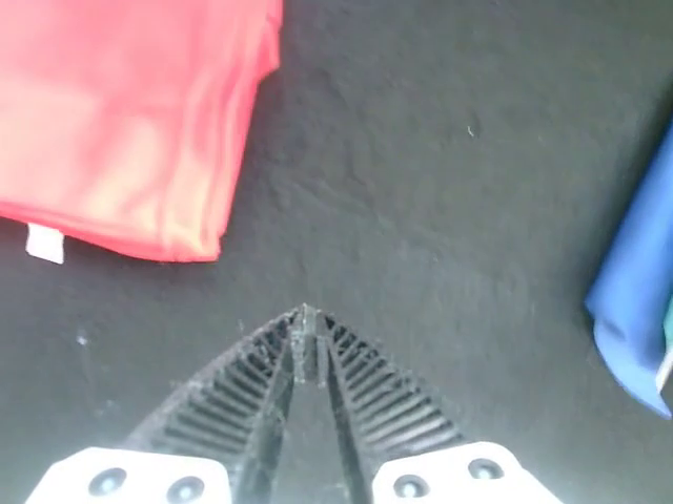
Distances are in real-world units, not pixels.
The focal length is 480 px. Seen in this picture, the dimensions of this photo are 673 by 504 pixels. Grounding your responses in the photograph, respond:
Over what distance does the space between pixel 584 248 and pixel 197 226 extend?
17.7cm

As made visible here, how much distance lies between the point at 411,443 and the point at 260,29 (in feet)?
0.61

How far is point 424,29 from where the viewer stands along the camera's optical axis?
8.71 inches

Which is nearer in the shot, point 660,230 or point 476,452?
point 476,452

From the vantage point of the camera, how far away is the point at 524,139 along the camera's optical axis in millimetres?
223

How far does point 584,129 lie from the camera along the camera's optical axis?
224 mm

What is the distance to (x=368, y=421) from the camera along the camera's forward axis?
0.284 feet

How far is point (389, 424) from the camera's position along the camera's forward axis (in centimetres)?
8.5

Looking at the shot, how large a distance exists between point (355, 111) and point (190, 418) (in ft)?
0.55

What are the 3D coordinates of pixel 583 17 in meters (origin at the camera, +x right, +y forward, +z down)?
(0.117, 0.222, -0.105)

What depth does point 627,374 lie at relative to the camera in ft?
0.71

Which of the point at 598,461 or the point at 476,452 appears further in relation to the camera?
the point at 598,461

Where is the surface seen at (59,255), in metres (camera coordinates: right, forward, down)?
(-0.126, 0.223, 0.005)

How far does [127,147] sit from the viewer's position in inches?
8.14

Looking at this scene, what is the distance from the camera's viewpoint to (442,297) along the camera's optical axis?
0.22m

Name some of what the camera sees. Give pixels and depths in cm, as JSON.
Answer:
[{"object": "blue shirt", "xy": [635, 305], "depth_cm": 20.8}, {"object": "red shirt", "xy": [126, 117], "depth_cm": 20.7}]

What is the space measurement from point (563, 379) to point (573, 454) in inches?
1.44
